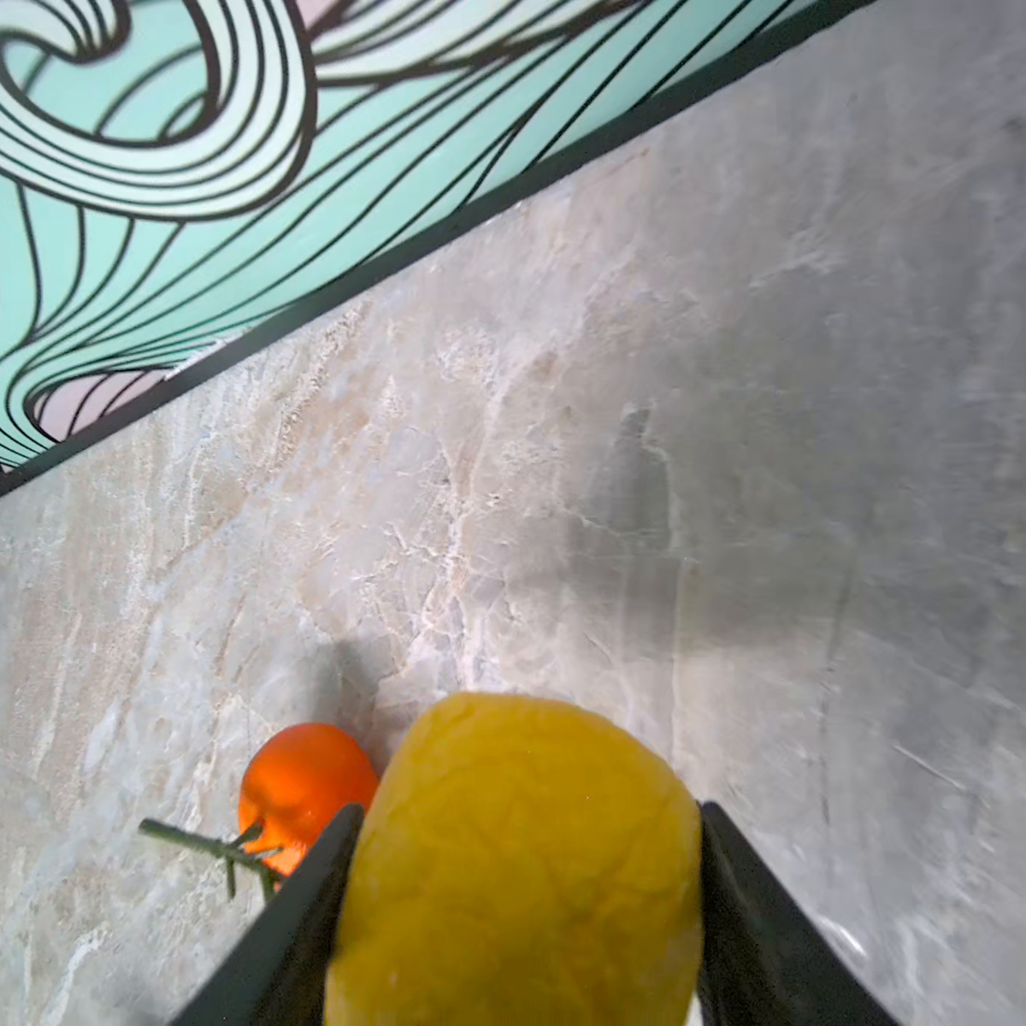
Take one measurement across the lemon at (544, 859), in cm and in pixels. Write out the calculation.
Real size ≈ 4.3 cm
Edge pixels: (353, 859), (698, 859)
Size in pixels = 698 - 353 = 345 px
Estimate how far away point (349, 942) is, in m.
0.069
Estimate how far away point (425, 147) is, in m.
0.195
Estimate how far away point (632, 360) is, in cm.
15.7
